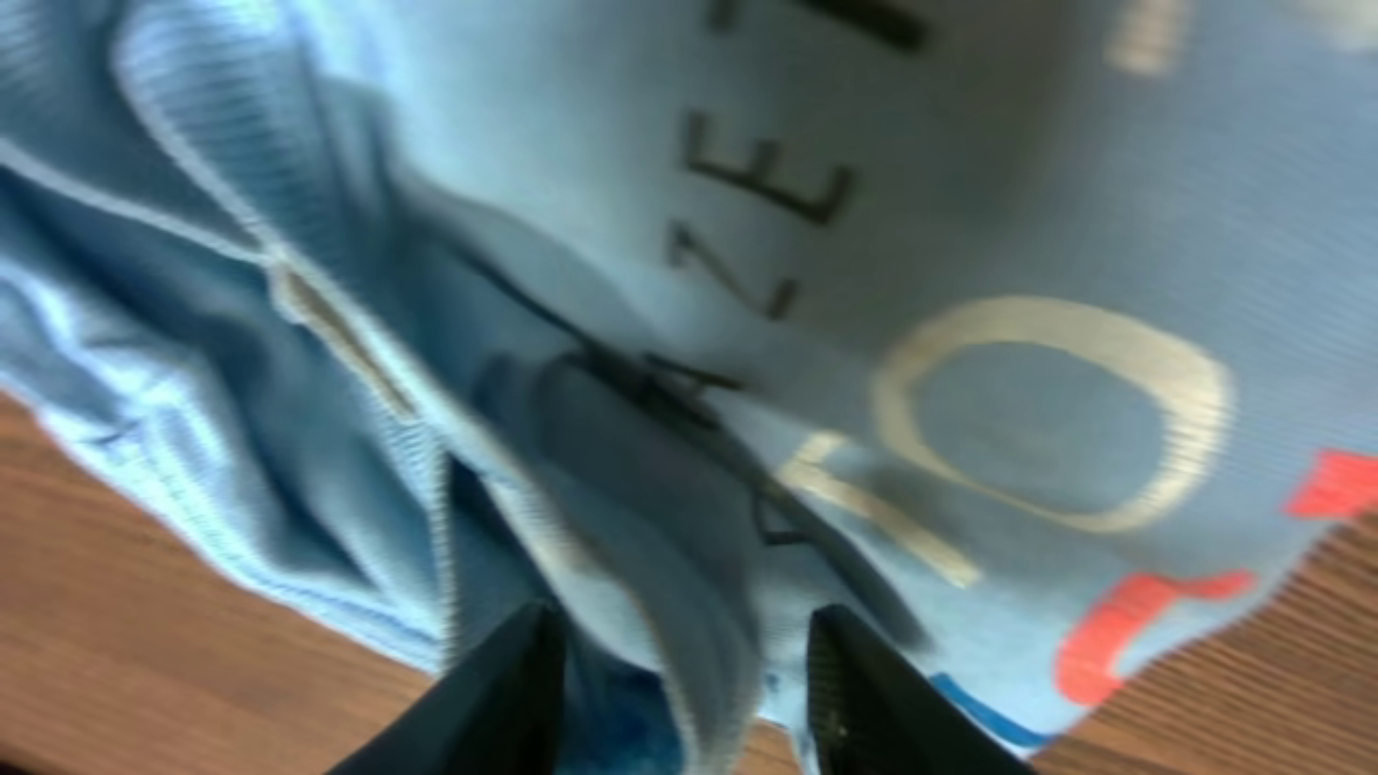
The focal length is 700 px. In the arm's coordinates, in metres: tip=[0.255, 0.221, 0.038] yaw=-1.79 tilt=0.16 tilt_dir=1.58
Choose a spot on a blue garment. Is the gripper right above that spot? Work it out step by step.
Blue garment: pixel (453, 289)
Where the gripper would land: (681, 640)
Offset right in the image ≈ -0.032 m
Offset up in the image ≈ 0.043 m
Image right, in the arm's axes = (cos(yaw), sin(yaw)) = (cos(-1.79), sin(-1.79)) = (-0.217, -0.976)
Image up, in the arm's axes = (-sin(yaw), cos(yaw)) = (0.976, -0.217)
Move = offset right · image right + offset up · image up = -0.032 · (-0.217, -0.976) + 0.043 · (0.976, -0.217) = (0.049, 0.022) m
New position = tip + move = (0.255, 0.221) + (0.049, 0.022) = (0.304, 0.243) m
Length of the move = √(0.049² + 0.022²) = 0.054 m
Lined up (within 0.02 m)? 0.054 ≥ 0.02, so no
